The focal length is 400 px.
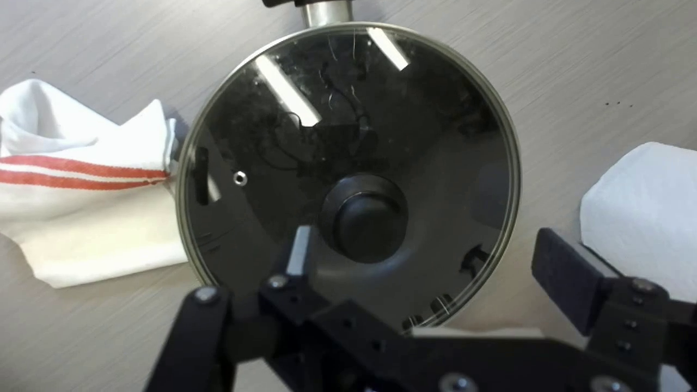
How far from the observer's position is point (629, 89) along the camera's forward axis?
0.395 m

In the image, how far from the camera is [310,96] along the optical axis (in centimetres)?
26.6

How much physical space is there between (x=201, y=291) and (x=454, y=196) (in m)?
0.241

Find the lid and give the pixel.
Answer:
(435, 146)

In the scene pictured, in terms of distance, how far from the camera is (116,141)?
1.035ft

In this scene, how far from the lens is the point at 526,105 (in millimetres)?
388

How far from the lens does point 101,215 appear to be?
362 mm

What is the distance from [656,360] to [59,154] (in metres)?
0.357

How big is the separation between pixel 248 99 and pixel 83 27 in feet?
0.588

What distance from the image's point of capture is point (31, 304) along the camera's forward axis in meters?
0.391

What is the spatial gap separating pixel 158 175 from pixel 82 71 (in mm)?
119

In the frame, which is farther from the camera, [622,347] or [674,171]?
[674,171]

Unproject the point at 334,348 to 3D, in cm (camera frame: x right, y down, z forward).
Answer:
(-0.3, 3.3, 8.8)

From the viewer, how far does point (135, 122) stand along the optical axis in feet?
1.075

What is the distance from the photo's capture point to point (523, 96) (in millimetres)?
385

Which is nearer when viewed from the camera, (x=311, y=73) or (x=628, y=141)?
(x=311, y=73)

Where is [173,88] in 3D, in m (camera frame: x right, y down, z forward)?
(-0.153, -0.094, 0.346)

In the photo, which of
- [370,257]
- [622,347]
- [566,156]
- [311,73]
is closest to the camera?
[622,347]
